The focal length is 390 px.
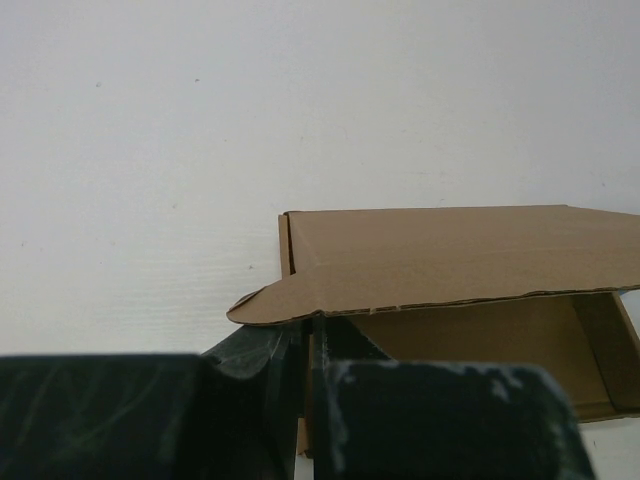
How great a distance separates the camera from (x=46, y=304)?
0.736ft

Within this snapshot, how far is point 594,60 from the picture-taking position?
414 millimetres

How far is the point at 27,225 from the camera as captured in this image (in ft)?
0.81

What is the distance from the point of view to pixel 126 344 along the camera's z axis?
219 mm

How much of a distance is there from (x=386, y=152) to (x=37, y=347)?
0.27 metres

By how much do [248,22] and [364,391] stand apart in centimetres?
41.4

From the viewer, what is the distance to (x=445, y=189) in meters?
0.30

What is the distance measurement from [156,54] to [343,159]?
19.1 cm

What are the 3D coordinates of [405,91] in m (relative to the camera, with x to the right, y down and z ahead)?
(0.073, -0.137, 0.352)

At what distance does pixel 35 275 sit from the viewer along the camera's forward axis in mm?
232

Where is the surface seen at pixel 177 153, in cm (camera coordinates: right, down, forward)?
(-10.8, -6.7, 28.8)

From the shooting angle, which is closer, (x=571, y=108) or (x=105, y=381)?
(x=105, y=381)

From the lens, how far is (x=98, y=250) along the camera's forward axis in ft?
0.80

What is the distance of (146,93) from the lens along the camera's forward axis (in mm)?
312

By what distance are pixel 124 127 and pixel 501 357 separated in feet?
1.02

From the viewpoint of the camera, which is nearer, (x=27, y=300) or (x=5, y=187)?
(x=27, y=300)

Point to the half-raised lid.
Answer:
(450, 250)

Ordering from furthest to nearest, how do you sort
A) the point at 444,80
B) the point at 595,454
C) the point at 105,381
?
the point at 444,80, the point at 595,454, the point at 105,381
